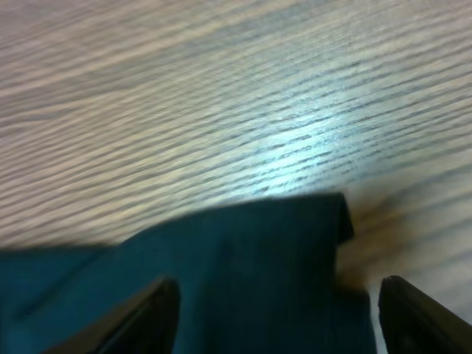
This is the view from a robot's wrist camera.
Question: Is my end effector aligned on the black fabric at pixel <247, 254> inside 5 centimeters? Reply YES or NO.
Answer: YES

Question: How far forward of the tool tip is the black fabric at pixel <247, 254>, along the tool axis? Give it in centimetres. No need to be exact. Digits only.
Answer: 4

